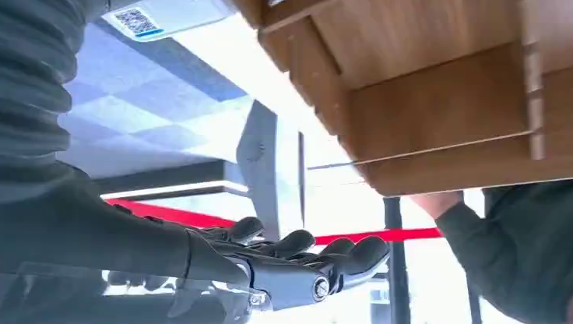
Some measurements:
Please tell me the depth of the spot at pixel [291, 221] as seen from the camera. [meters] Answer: Approximately 1.396 meters.
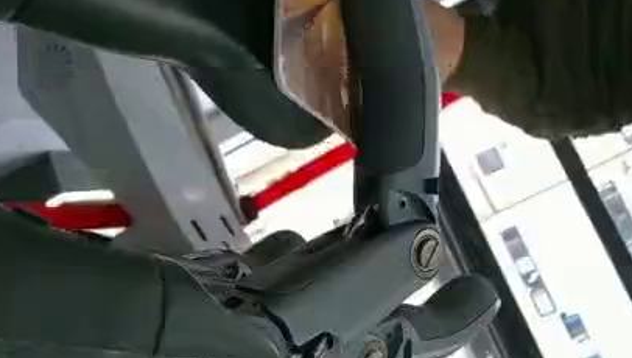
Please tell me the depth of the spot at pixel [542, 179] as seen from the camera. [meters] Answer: Approximately 3.608 meters.
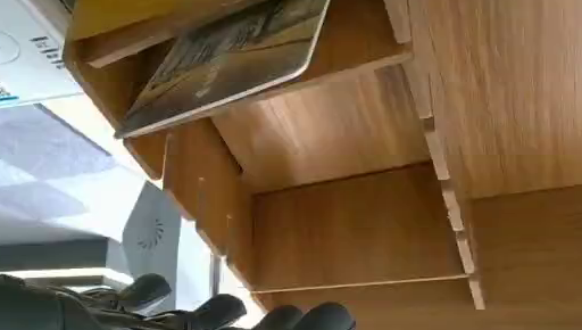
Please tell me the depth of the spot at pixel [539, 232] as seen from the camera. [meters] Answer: Approximately 0.219 meters.
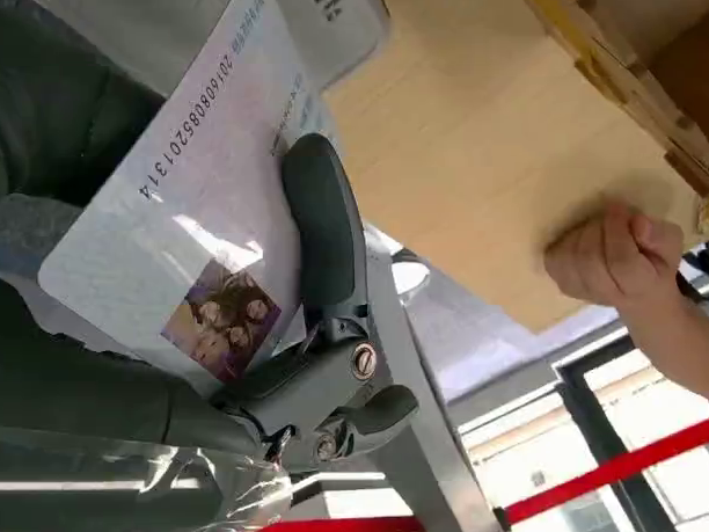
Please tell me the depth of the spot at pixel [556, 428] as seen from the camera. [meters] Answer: Approximately 3.544 meters.
